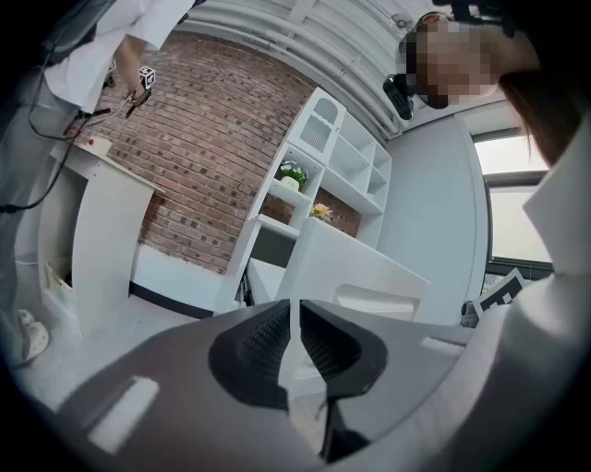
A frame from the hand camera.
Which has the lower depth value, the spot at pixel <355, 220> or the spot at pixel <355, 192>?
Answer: the spot at pixel <355, 192>
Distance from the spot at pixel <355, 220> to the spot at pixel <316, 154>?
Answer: 885 mm
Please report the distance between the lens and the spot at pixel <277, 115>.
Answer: 985 mm
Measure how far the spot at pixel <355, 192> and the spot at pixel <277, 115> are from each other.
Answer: 934 mm
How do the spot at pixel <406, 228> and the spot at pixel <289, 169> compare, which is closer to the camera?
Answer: the spot at pixel <289, 169>
